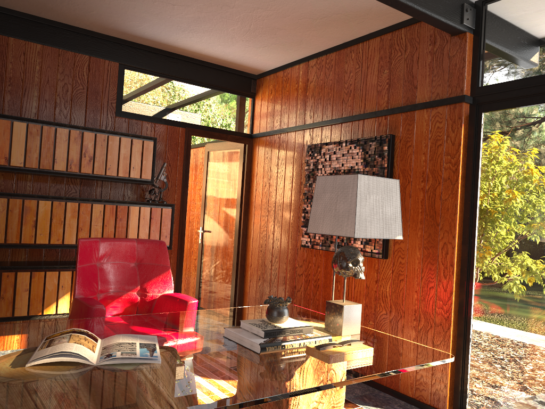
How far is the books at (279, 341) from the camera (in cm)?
200.6
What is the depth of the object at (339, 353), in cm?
185.2
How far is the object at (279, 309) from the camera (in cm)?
204.2
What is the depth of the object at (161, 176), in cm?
403.9
